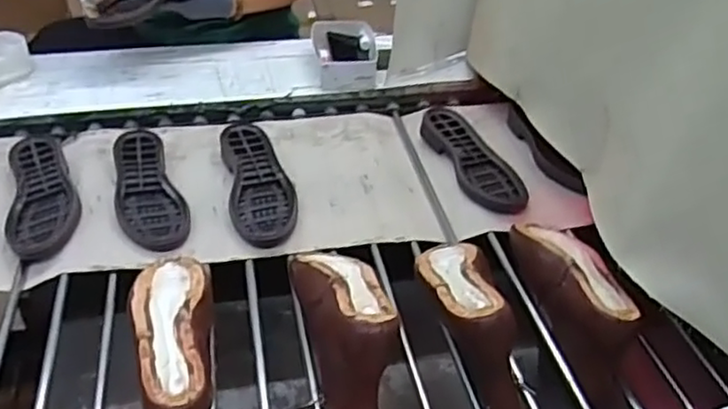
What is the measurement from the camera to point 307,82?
4.020ft

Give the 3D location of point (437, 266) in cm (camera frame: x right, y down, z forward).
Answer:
(8.8, 7.4, 79.8)

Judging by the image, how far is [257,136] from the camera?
1.08 metres

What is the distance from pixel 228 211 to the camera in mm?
968

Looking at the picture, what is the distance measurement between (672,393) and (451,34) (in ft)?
2.57

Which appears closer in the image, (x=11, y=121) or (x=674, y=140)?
(x=674, y=140)

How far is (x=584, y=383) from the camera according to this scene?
2.499 feet

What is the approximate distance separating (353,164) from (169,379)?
0.52 metres

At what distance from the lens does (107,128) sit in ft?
3.77

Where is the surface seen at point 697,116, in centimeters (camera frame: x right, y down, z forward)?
(33.8, -8.9, 68.2)

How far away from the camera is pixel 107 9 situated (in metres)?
1.20

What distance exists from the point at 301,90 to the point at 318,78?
40 millimetres

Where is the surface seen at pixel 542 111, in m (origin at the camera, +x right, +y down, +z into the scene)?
(0.276, -0.144, 1.039)

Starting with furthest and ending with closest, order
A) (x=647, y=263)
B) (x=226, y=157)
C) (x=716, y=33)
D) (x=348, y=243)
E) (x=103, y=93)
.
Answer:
(x=103, y=93) > (x=226, y=157) > (x=348, y=243) > (x=647, y=263) > (x=716, y=33)

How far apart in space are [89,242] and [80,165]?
0.20 metres

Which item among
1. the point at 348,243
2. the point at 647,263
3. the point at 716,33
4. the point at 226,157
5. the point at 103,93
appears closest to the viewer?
the point at 716,33

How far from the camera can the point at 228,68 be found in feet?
4.18

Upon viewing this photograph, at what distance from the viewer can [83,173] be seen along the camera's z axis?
3.375 ft

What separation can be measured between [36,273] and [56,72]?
20.01 inches

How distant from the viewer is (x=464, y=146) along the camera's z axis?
3.567ft

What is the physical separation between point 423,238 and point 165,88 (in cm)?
58.3

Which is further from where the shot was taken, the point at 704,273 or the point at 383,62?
the point at 383,62

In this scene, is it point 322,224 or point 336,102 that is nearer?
point 322,224
